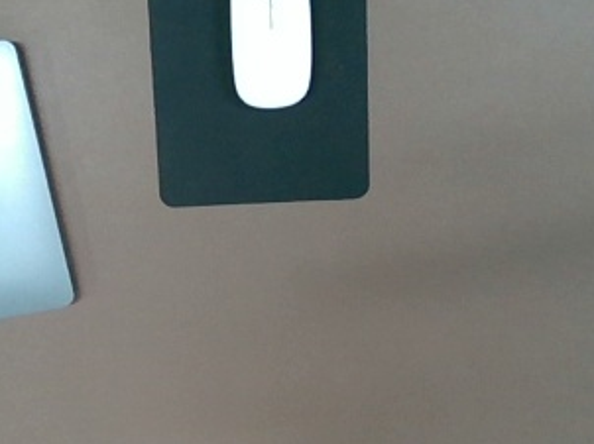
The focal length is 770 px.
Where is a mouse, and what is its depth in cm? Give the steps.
Position in the image: (272, 46)
Edge pixels: (231, 29), (309, 29)
Size in pixels = 309 - 231 = 78 px
True size ~ 5.8 cm
Distance from the camera = focal length * true size / size in pixels = 770 * 5.8 / 78 = 57.3 cm
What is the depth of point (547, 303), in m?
0.615
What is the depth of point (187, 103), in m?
0.591
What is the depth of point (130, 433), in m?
0.649
